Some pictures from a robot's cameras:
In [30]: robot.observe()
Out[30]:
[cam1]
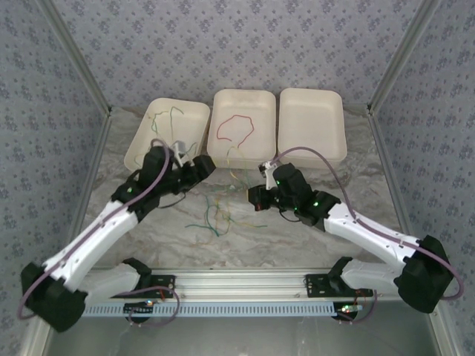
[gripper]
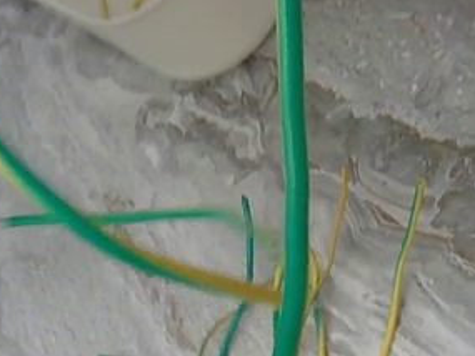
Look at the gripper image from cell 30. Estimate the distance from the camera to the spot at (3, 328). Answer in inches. 15.8 inches
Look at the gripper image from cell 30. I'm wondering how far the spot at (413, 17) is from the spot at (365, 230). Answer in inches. 4.3 inches
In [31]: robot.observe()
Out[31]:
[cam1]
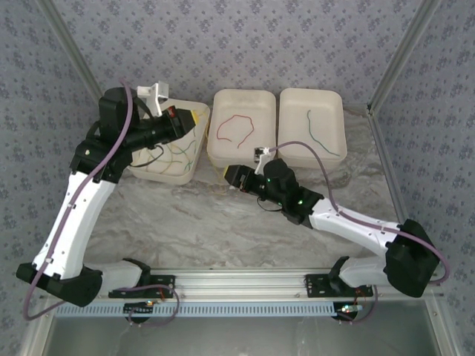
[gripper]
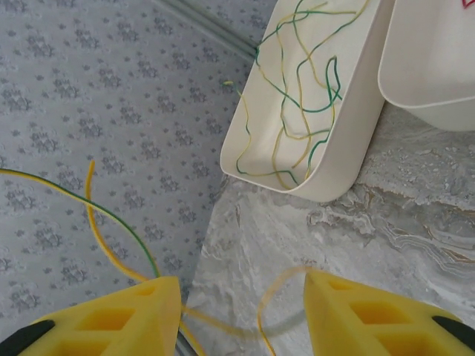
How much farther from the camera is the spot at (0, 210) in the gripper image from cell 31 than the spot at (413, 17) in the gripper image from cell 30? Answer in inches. 7.6 inches
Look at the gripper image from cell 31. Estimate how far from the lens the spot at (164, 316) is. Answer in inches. 3.1 inches
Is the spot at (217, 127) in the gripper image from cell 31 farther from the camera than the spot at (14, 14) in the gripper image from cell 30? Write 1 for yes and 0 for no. 1
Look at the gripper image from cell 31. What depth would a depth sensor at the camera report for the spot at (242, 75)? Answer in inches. 31.0 inches
